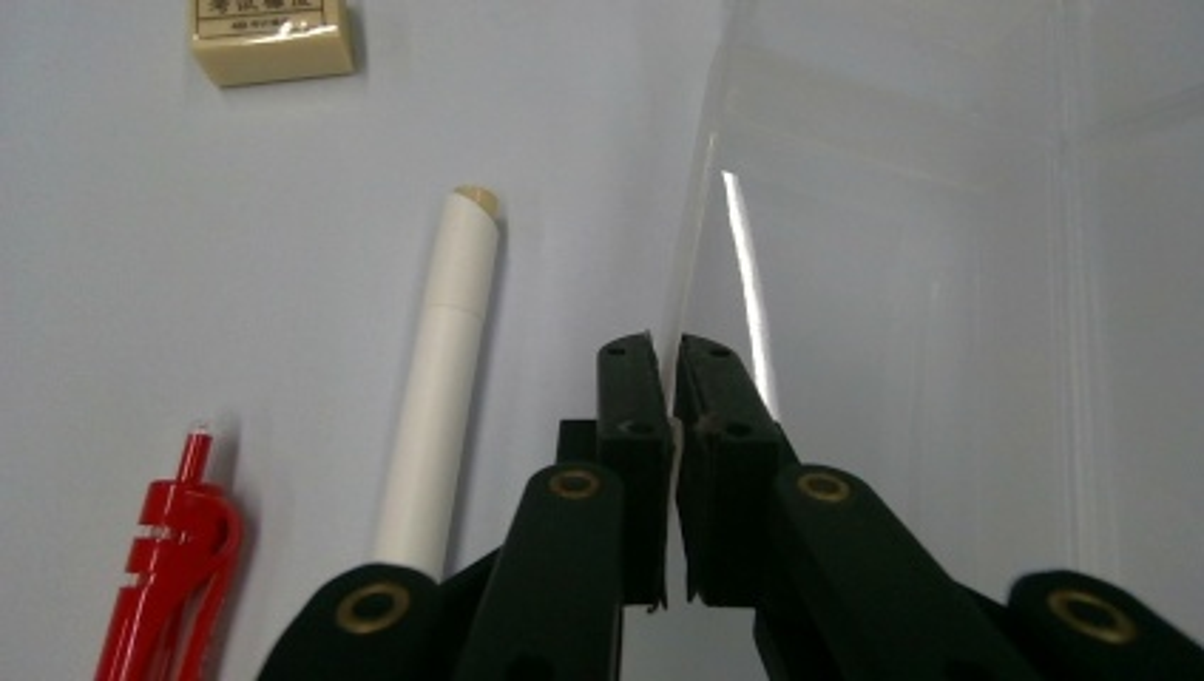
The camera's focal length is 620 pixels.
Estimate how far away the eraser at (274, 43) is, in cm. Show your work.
True size ≈ 3.3 cm
Edge pixels: (191, 43), (350, 43)
Size in pixels = 350 - 191 = 159 px
Distance = focal length * true size / size in pixels = 620 * 3.3 / 159 = 12.9 cm
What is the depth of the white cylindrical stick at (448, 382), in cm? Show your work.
True size ≈ 1.3 cm
Edge pixels: (409, 376), (473, 387)
Size in pixels = sqrt((473 - 409)^2 + (387 - 376)^2) = 65 px
Distance = focal length * true size / size in pixels = 620 * 1.3 / 65 = 12.4 cm
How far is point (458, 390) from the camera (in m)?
0.123
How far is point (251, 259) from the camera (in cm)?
13.3
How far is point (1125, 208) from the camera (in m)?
0.156
